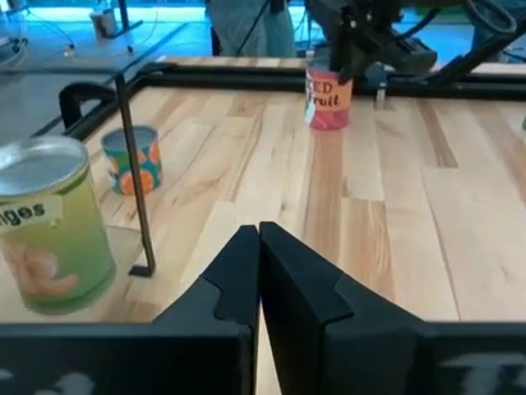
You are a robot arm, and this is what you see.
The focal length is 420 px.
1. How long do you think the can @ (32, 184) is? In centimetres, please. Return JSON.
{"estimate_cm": 11.4}
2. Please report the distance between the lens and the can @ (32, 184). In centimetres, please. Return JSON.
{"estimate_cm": 22.7}
